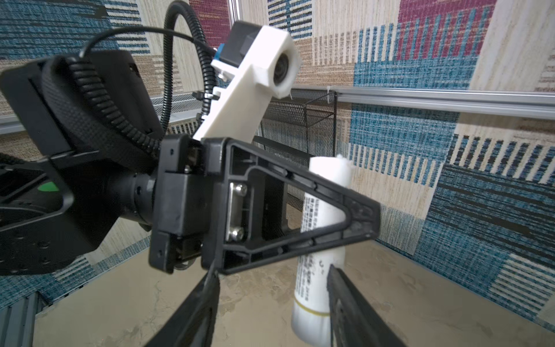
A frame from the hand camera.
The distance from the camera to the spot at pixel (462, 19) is 0.32 meters.
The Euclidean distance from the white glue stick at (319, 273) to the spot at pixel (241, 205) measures 0.05 meters.
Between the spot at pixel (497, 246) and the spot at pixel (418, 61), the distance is 0.39 meters.
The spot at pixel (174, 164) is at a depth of 0.09 meters.
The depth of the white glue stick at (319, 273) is 0.10 meters.
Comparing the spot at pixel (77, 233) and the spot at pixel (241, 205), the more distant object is the spot at pixel (77, 233).
